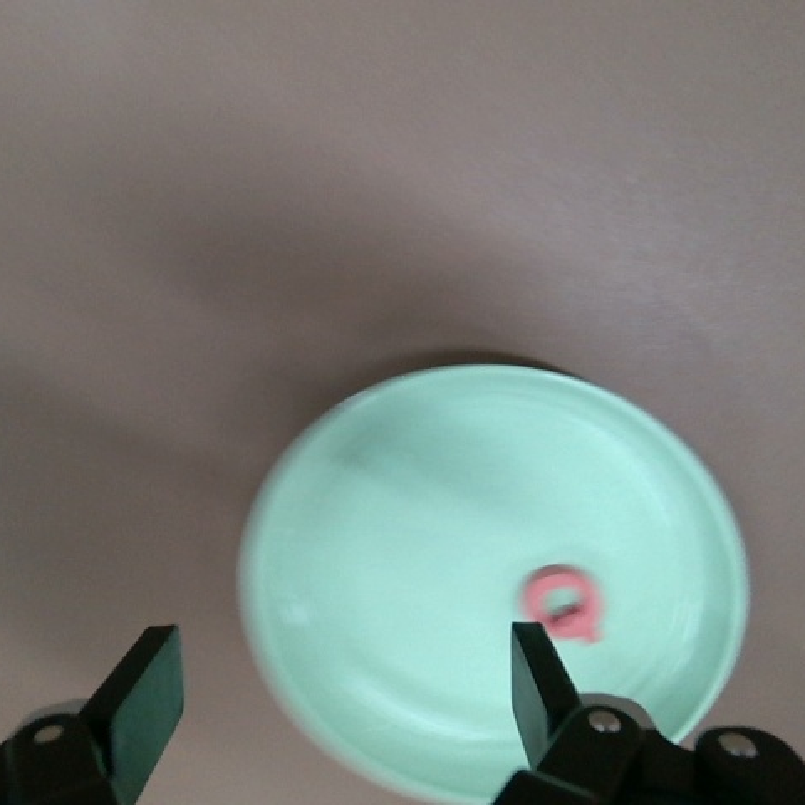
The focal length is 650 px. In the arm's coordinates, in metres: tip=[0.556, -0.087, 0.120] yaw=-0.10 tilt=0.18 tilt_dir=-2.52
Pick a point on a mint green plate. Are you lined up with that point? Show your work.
Mint green plate: at (401, 529)
Spot straight below the gripper: (395, 484)
Error right in the image: about 0.002 m
Error up in the image: about -0.020 m
Image right, in the arm's axes = (cos(yaw), sin(yaw)) = (cos(-0.10), sin(-0.10)) = (0.995, -0.100)
Image up, in the arm's axes = (-sin(yaw), cos(yaw)) = (0.100, 0.995)
Move = error right * image right + error up * image up = 0.002 * (0.995, -0.100) + (-0.020) * (0.100, 0.995) = (0.000, -0.020) m
Goal = tip + move = (0.556, -0.087) + (0.000, -0.020) = (0.556, -0.107) m
Distance to move = sqrt(0.000^2 + (-0.020)^2) = 0.02000 m
Lined up (within 0.02 m)? 0.02000 >= 0.02, so no
